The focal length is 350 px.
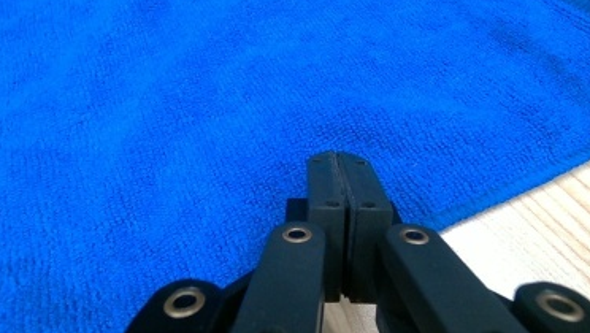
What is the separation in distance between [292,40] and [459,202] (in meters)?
0.103

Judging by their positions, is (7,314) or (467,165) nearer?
(7,314)

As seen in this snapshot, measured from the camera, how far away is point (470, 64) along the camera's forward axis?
0.144 meters

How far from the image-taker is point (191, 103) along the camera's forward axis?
14.1 centimetres

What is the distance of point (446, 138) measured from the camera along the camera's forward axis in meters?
0.124

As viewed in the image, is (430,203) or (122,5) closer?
(430,203)

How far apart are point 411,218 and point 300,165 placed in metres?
0.038

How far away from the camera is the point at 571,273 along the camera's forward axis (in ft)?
0.321

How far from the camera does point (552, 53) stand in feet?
0.463

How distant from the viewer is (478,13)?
15.8 centimetres

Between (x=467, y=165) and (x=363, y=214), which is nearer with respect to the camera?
(x=363, y=214)

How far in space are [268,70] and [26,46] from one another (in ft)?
0.414

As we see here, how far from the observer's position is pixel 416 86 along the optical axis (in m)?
0.140

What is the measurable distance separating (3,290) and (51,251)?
0.014 meters

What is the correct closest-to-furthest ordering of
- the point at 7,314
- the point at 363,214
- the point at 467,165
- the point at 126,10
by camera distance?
the point at 363,214 → the point at 7,314 → the point at 467,165 → the point at 126,10

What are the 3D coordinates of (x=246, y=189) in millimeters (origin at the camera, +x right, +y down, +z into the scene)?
(-15, 7, 109)

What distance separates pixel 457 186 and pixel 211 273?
0.273 feet

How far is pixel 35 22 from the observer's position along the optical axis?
185mm

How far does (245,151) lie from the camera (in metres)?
0.119

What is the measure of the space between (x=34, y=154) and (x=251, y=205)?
8.9cm

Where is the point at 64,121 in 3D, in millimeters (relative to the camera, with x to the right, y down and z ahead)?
(-93, -18, 142)

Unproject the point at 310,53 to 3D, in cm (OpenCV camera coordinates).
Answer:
(0.7, -5.1, 15.5)

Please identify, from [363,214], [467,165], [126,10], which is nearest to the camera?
[363,214]
